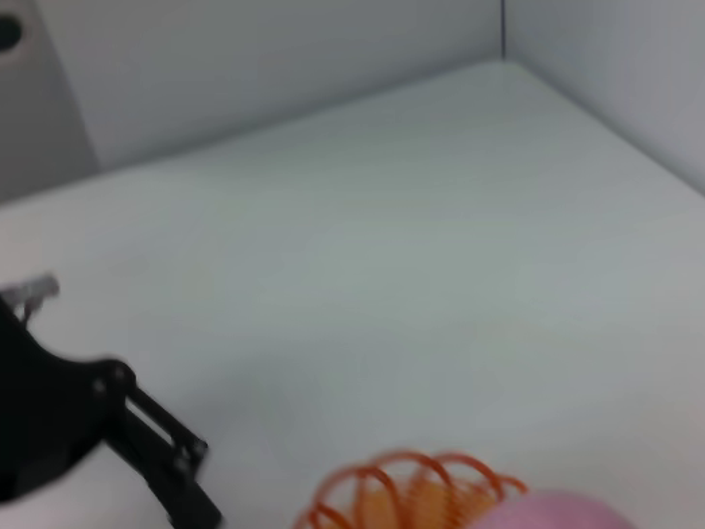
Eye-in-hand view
Operator: How far away does the surface at (33, 208) sit from the point where this was shot?
[1] 0.689 m
[2] 0.402 m
Robot: 1
Operator: How far away does the surface at (264, 285) sit from the point where this was shot?
[1] 0.558 m
[2] 1.330 m
[3] 2.052 m
[4] 0.862 m
Robot: 1
Operator: How far away does the surface at (615, 223) sit from the point where this was shot?
[1] 0.553 m
[2] 0.254 m
Robot: 1
Operator: How far away does the surface at (454, 371) sit from the point where this was shot?
[1] 0.468 m
[2] 0.706 m
Robot: 1
Operator: How far away does the surface at (654, 60) sit from the point where this was shot?
[1] 0.096 m
[2] 0.319 m
[3] 0.583 m
[4] 0.175 m
Robot: 3
